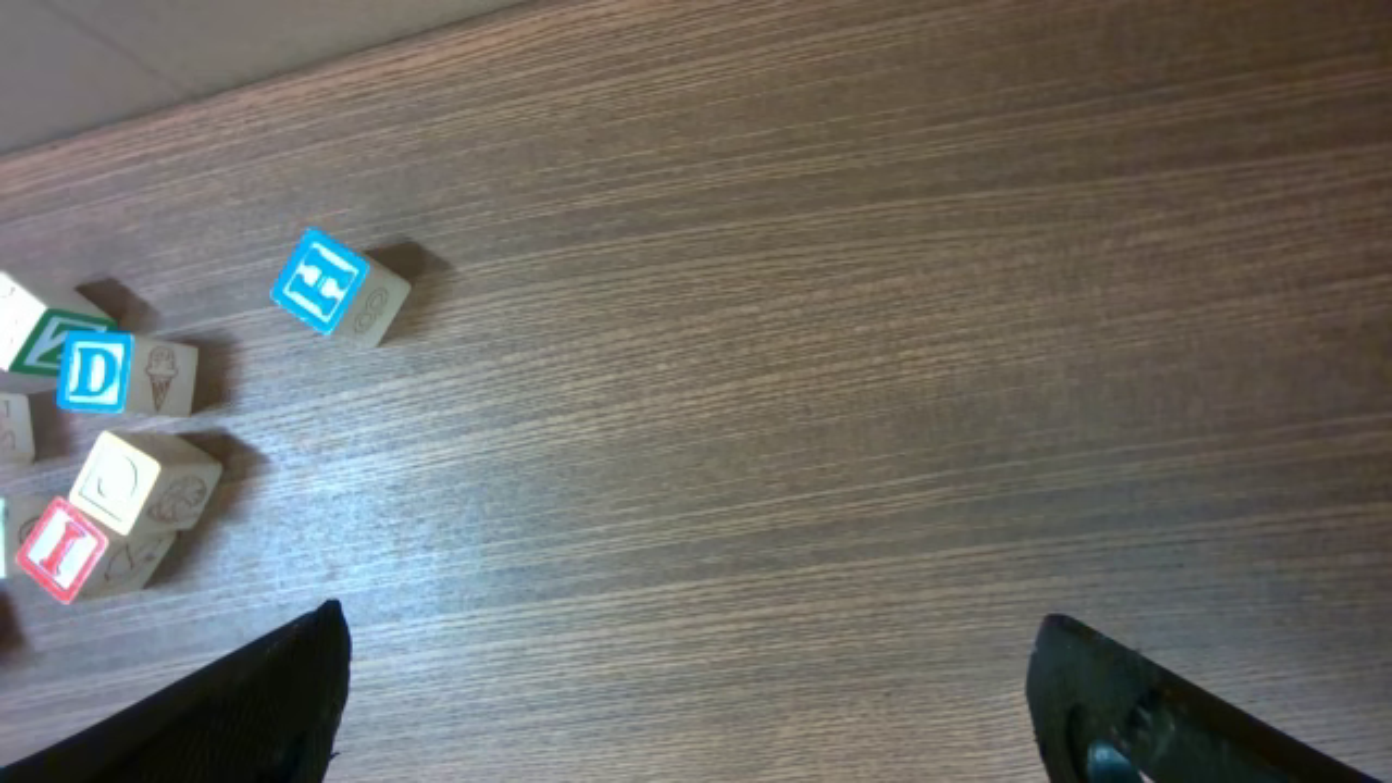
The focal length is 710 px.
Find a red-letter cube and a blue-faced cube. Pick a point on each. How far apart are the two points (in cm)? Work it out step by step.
Red-letter cube: pixel (59, 553), depth ≈ 25.5 cm
Blue-faced cube: pixel (340, 292), depth ≈ 25.0 cm
Offset in the image plane ≈ 14.2 cm
Depth offset = 25.5 − 25.0 = 0.5 cm
Straight-line distance = √(offset in the image plane² + depth offset²) = √(14.2² + 0.5²) = 14.2 cm
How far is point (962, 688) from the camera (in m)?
0.237
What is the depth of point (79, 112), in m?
0.303
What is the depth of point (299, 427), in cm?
28.1
